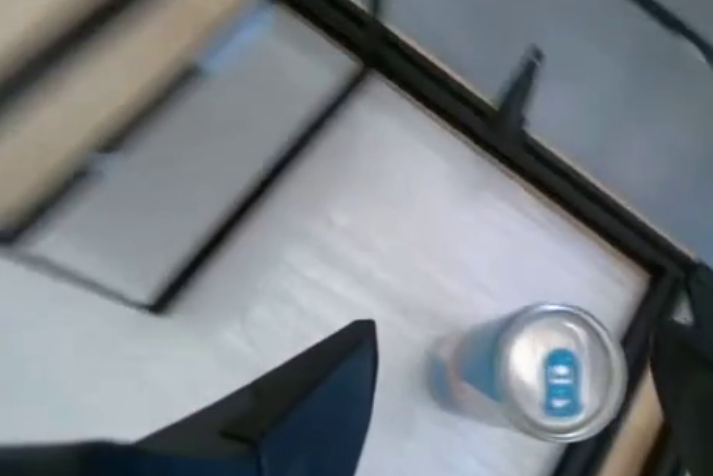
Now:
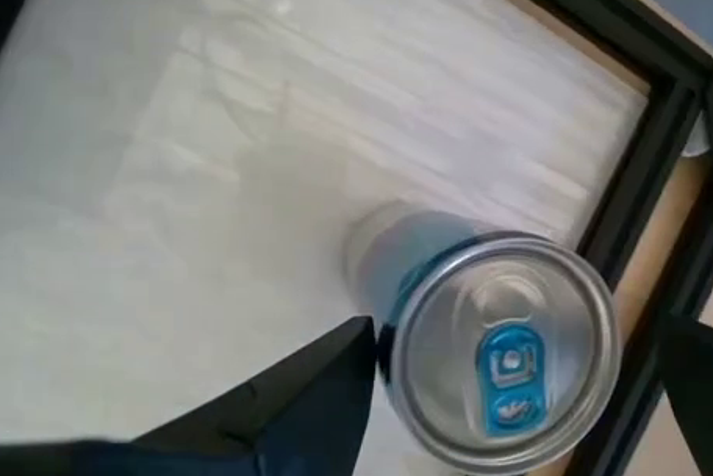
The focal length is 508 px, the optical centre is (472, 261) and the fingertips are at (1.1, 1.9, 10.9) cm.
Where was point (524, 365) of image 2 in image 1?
[567, 376]
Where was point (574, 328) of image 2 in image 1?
[597, 365]
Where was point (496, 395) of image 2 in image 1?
[551, 391]
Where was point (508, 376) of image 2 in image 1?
[558, 381]
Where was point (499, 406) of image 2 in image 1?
[553, 399]
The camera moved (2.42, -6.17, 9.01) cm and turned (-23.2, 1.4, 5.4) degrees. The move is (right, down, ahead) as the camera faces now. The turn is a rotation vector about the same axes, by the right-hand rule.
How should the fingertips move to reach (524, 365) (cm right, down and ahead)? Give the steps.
Same point in image 1: (567, 376)
Lens distortion: small
Corrected for the turn = (567, 376) rotated by (23.2, -1.4, -5.4) degrees = (554, 159)
Shift in y = 159 - 365 = -206 px
Pixels from centre = 159 - 261 = -102 px
Depth = (focal length × move down - pixels from centre × move ahead) / shift = (508 × (-6.17) - (-102) × 9.01) / (-206) = (-3134.36 - (-919.02)) / (-206) = -2215.34 / (-206) = 10.8 cm
Right of the camera = (x - centre x) × depth / focal length = (524 - 472) × 10.8 / 508 = 1.1 cm
Down from the camera = (y - centre y) × depth / focal length = (365 - 261) × 10.8 / 508 = 2.2 cm
From the fingertips = (right, down, depth) - fingertips = (1.1, 2.2, 10.8) - (1.1, 1.9, 10.9) = (0.0, 0.3, -0.1) cm
Is that point where the fingertips would close? yes
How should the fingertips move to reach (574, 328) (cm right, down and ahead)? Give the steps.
Same point in image 1: (597, 365)
Lens distortion: small
Corrected for the turn = (597, 365) rotated by (23.2, -1.4, -5.4) degrees = (584, 145)
Shift in y = 145 - 328 = -183 px
Pixels from centre = 145 - 261 = -116 px
Depth = (focal length × move down - pixels from centre × move ahead) / shift = (508 × (-6.17) - (-116) × 9.01) / (-183) = (-3134.36 - (-1045.16)) / (-183) = -2089.2 / (-183) = 11.4 cm
Right of the camera = (x - centre x) × depth / focal length = (574 - 472) × 11.4 / 508 = 2.3 cm
Down from the camera = (y - centre y) × depth / focal length = (328 - 261) × 11.4 / 508 = 1.5 cm
From the fingertips = (right, down, depth) - fingertips = (2.3, 1.5, 11.4) - (1.1, 1.9, 10.9) = (1.2, -0.4, 0.5) cm
Is that point where the fingertips would close? maybe
